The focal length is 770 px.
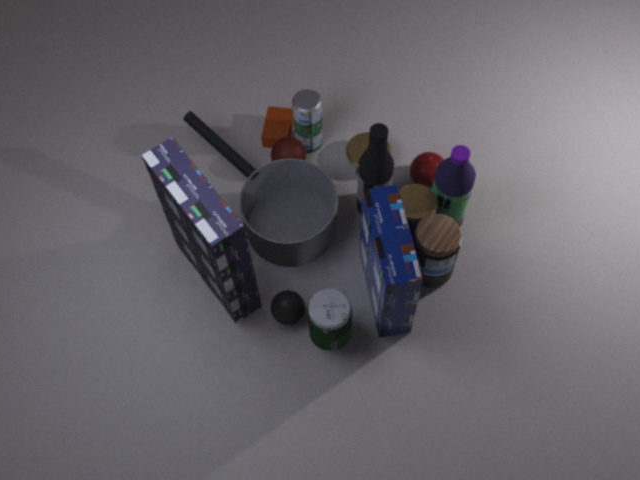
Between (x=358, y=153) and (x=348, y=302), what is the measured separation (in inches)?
13.40

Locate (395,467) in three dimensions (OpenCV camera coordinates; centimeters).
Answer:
(11.7, 35.3, 120.5)

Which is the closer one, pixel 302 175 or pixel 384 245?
pixel 384 245

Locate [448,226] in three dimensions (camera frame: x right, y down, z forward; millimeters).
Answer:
(206, -22, 1253)

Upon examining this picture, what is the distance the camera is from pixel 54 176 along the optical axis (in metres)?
1.472

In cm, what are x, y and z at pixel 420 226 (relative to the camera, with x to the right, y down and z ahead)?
(16.2, -2.2, 125.4)

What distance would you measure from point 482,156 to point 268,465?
692 millimetres

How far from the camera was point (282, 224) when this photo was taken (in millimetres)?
1407

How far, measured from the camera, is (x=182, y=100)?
1551 millimetres

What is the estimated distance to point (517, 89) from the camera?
60.75 inches

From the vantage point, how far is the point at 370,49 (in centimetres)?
160.1

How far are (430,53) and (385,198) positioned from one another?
20.86 inches

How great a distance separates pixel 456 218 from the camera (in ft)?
4.449

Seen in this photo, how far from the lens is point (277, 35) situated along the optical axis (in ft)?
5.332

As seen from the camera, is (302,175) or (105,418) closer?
(105,418)

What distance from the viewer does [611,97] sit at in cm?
152.8

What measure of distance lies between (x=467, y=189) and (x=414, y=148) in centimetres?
23.4

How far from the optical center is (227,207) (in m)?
1.094

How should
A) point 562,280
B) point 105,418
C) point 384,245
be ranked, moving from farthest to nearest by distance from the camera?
point 562,280, point 105,418, point 384,245

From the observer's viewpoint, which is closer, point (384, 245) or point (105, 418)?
point (384, 245)

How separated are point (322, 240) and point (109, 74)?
61.8 centimetres

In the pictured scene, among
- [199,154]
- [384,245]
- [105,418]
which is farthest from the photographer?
[199,154]

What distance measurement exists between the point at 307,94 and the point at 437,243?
0.367 meters
